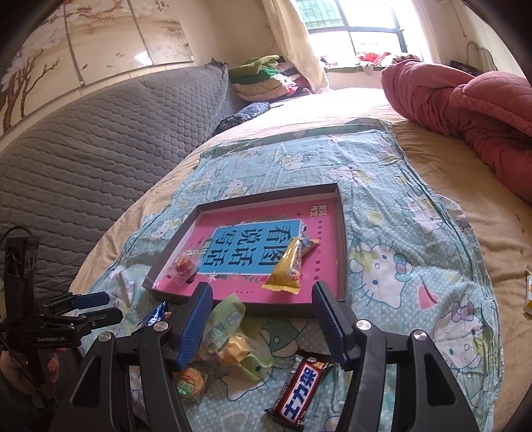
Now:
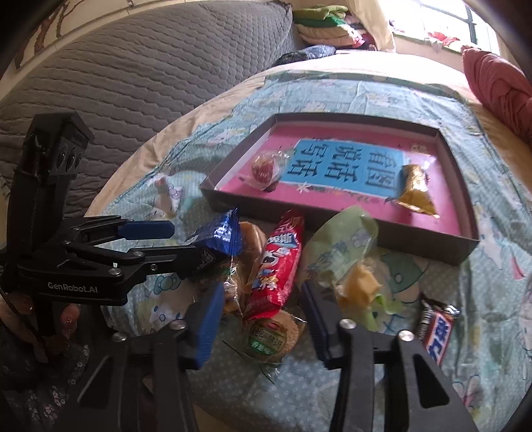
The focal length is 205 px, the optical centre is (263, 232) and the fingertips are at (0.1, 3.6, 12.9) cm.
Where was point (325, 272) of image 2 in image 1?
[210, 343]
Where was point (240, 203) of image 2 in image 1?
[169, 295]
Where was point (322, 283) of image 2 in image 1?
[209, 350]
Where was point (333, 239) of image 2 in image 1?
[215, 322]
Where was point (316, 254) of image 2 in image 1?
[206, 332]
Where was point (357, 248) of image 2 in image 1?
[232, 325]
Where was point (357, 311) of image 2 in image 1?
[234, 367]
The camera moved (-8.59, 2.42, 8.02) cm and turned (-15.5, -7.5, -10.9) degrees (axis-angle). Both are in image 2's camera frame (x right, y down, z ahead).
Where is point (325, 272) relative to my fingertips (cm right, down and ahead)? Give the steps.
Same point in image 1: (210, 343)
Lens distortion: too large to triangulate
Depth ~ 13.2 cm
Right of the camera ~ 4.2 cm
Down from the camera ~ 2.7 cm
Offset = (right, down, depth) - fingertips = (4.2, 2.7, 13.2) - (0.1, 3.6, 12.9) = (4.1, -0.9, 0.3) cm
Between the fingers? maybe
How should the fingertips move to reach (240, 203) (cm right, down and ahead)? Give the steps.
Same point in image 1: (169, 295)
Lens distortion: too large to triangulate
Depth ~ 21.3 cm
Right of the camera = (x - centre x) * depth / focal length = (240 - 263) * 21.3 / 205 = -2.4 cm
Down from the camera = (y - centre y) * depth / focal length = (203 - 232) * 21.3 / 205 = -3.0 cm
Offset = (right, down, depth) - fingertips = (-2.4, -3.0, 21.3) - (0.1, 3.6, 12.9) = (-2.5, -6.6, 8.4) cm
Between the fingers? no
